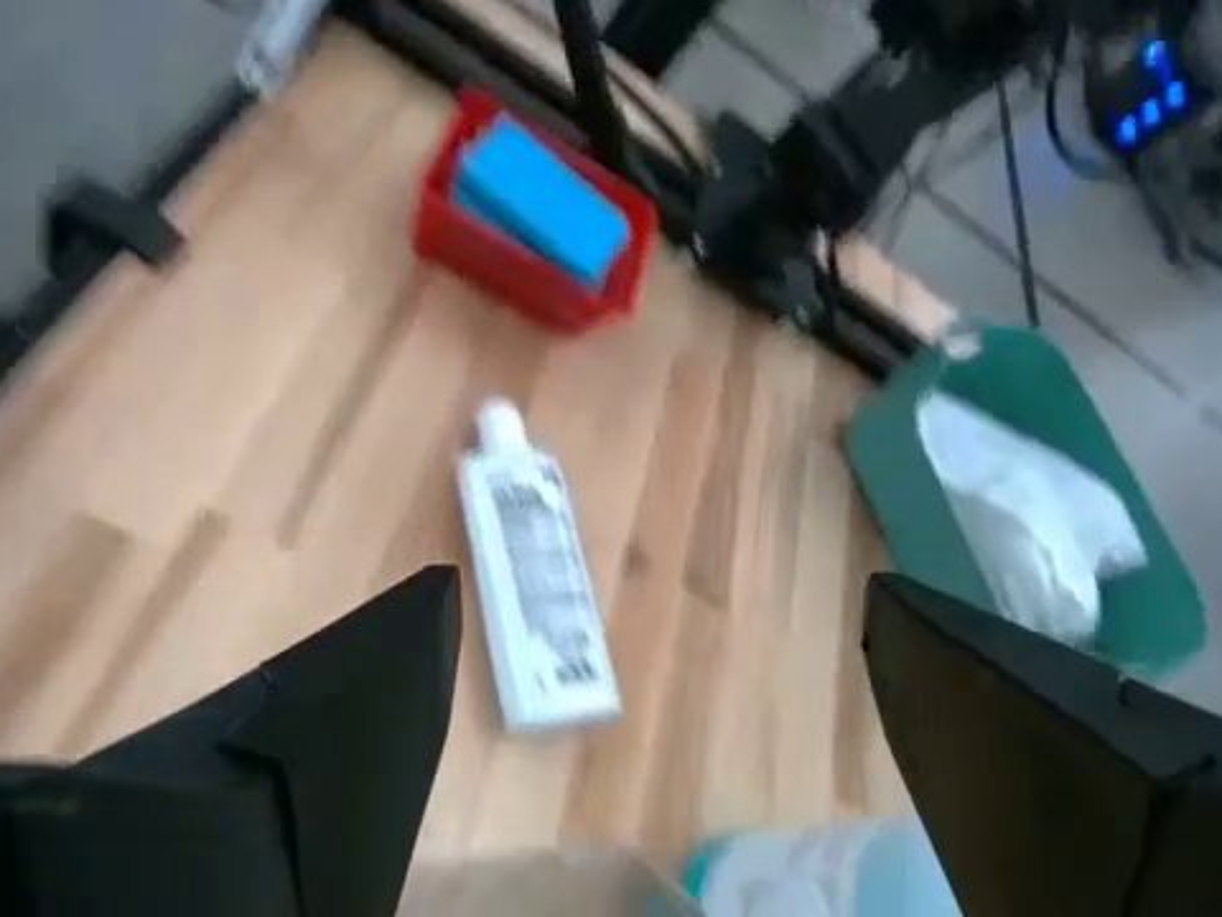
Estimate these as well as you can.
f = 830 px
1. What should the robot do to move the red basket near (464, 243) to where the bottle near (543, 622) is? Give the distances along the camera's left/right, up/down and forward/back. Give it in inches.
2.1 inches right, 8.5 inches down, 3.5 inches back
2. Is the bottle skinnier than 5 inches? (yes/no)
yes
